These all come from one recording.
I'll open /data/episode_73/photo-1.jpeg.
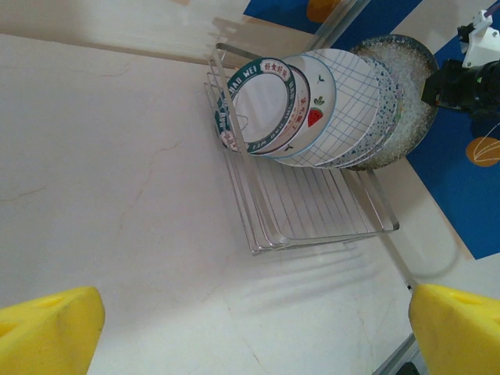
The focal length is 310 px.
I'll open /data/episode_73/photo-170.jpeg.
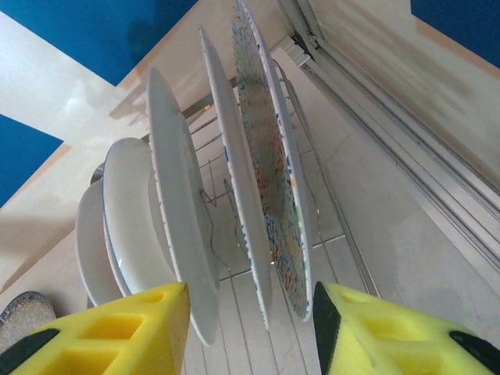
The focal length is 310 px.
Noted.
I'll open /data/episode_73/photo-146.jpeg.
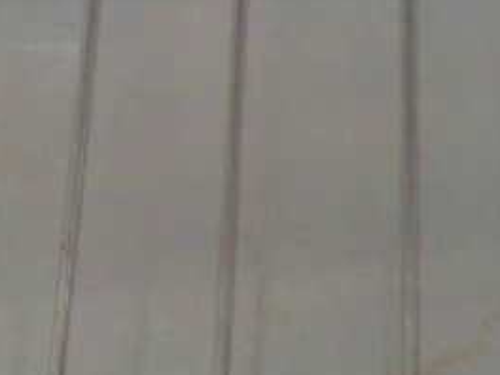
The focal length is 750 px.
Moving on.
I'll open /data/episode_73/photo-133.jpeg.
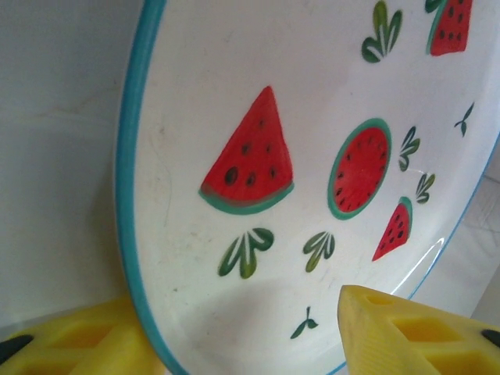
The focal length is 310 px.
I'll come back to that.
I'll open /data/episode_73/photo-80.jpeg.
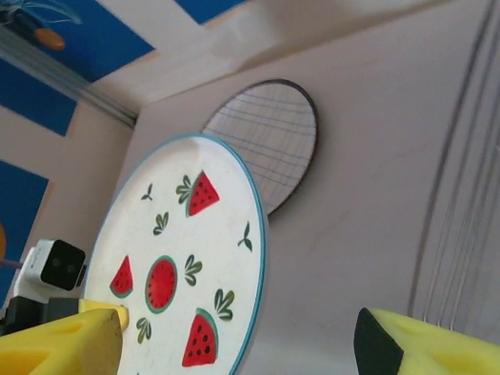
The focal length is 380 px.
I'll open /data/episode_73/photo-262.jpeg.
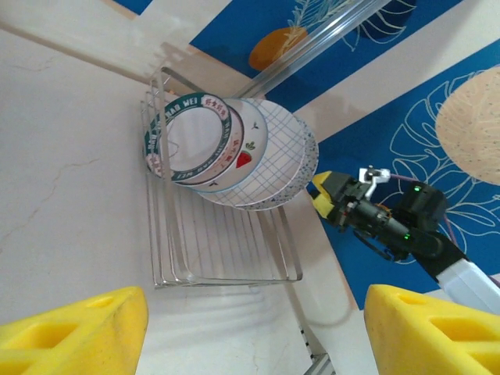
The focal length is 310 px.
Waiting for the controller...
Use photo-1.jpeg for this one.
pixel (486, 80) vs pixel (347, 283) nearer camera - Pixel (486, 80).
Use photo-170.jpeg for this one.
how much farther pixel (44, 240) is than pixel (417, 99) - 28.2 centimeters.
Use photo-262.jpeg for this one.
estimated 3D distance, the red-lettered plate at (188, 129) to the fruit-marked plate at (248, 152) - 11.9 centimeters.
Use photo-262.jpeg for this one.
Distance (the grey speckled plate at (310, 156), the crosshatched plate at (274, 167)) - 7.8 centimeters.
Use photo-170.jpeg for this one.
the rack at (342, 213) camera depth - 34.4 centimeters.
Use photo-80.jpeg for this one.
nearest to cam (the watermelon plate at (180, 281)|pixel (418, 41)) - The watermelon plate at (180, 281).
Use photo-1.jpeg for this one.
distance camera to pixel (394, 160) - 57.9 centimeters.
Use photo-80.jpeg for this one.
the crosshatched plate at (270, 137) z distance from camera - 59.7 centimeters.
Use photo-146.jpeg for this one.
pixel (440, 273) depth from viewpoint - 14.9 centimeters.
